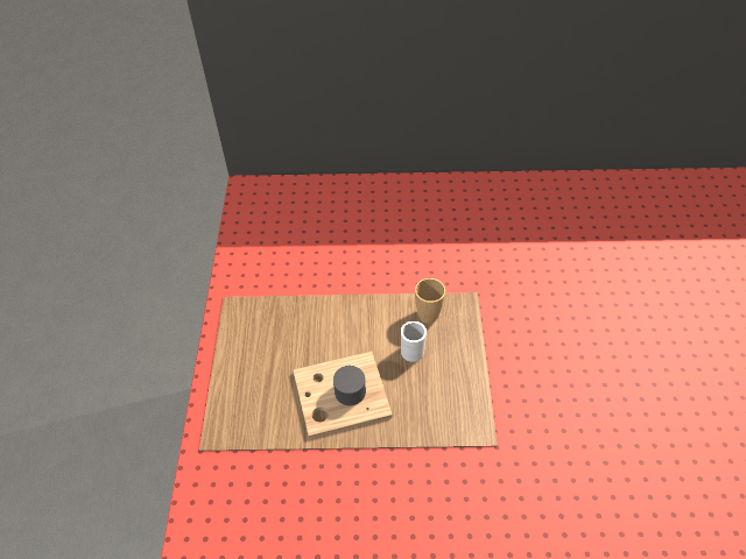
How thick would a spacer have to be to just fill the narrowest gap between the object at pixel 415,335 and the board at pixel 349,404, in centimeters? 4 cm
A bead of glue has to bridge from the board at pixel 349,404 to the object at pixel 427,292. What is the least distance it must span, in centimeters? 10 cm
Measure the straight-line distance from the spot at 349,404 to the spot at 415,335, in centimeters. 15 cm
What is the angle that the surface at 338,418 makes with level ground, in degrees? 0 degrees
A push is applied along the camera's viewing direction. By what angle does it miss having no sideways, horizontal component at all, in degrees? 39 degrees
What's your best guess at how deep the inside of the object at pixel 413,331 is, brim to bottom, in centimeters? 5 cm
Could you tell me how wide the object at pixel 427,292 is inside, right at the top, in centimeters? 4 cm
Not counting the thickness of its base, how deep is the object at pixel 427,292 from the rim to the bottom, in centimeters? 6 cm
